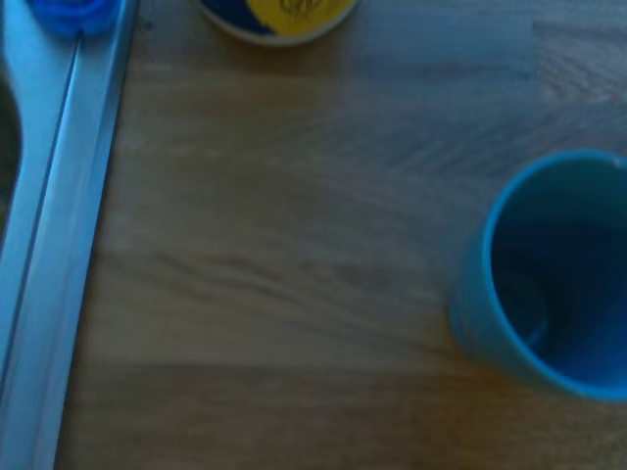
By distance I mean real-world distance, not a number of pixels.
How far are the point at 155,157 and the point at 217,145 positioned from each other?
3.3 cm

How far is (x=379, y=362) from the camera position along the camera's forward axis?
295 mm

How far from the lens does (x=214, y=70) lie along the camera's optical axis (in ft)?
1.089

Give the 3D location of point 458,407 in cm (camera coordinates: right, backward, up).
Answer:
(6.8, -29.2, -8.4)

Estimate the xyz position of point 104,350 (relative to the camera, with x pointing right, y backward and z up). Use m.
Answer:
(-0.105, -0.286, -0.054)

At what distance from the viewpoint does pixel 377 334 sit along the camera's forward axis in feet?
0.981

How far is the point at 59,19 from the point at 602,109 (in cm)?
30.9

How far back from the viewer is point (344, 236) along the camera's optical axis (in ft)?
1.022

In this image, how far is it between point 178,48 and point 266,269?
0.452 ft

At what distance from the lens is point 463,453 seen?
0.287 m

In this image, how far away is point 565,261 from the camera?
0.276m

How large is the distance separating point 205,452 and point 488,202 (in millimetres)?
195

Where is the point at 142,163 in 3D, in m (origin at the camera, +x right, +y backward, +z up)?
(-0.095, -0.314, 0.040)

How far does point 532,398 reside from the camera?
29.6 cm

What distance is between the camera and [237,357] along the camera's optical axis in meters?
0.290

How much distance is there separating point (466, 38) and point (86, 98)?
8.64 inches

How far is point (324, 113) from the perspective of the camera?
33.0 centimetres

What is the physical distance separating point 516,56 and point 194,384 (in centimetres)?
26.0
